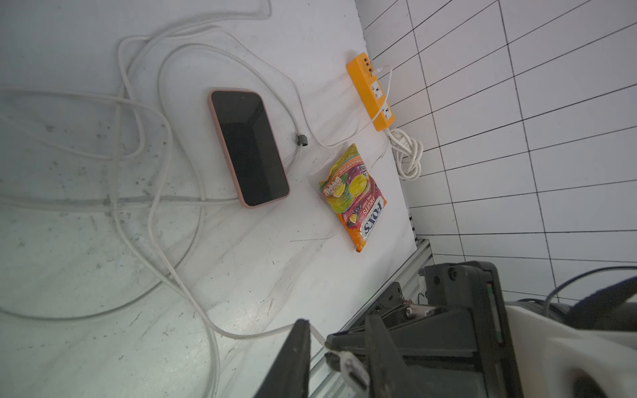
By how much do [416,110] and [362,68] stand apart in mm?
177

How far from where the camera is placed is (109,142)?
0.216 m

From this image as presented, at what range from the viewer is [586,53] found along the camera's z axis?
0.361 metres

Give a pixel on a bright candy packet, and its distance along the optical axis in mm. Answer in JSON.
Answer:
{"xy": [355, 196], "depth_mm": 409}

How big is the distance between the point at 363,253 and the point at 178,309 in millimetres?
320

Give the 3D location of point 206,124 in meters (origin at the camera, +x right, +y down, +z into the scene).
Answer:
(-0.151, -0.087, 0.279)

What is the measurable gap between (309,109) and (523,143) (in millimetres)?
423

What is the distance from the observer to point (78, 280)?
19.2 cm

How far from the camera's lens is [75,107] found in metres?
0.203

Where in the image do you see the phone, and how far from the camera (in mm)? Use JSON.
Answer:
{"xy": [249, 148], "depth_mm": 303}

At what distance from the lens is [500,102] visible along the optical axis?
450 mm

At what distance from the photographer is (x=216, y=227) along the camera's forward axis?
27.2 cm

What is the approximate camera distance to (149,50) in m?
0.247

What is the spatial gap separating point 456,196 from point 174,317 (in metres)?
0.584

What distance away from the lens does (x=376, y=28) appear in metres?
0.572

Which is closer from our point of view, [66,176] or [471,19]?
[66,176]

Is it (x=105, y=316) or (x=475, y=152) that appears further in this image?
(x=475, y=152)

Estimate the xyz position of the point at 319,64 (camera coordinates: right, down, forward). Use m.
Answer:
(-0.015, -0.247, 0.436)

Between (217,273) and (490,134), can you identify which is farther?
(490,134)
